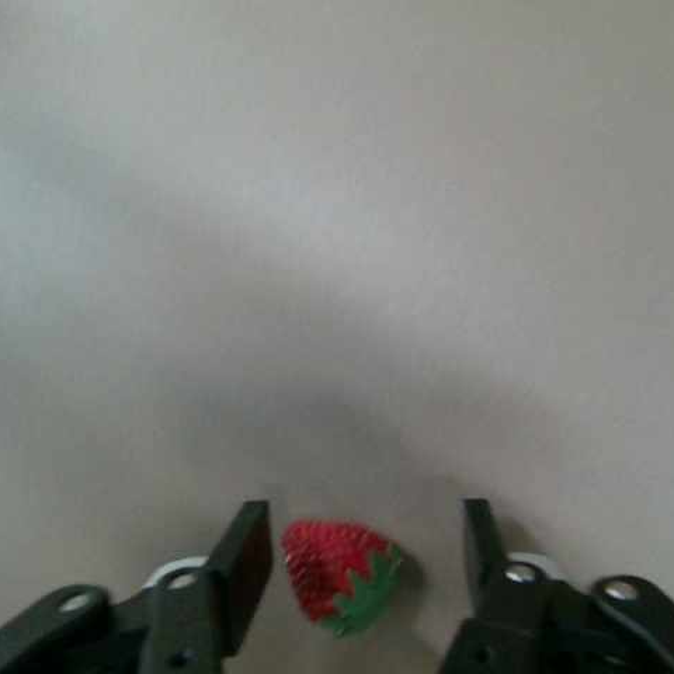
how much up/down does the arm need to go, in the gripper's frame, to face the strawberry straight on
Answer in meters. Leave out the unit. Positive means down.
+0.007

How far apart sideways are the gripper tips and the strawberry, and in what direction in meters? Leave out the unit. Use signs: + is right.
-0.008

